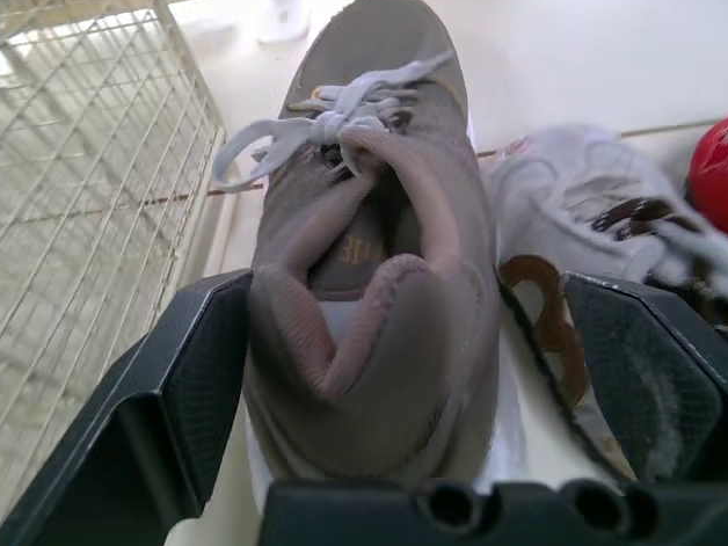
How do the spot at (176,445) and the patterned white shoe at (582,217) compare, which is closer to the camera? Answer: The spot at (176,445) is in front.
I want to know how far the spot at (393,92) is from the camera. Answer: Estimated at 14.7 centimetres.
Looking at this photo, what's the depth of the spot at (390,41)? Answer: The spot at (390,41) sits about 16.0 centimetres away.
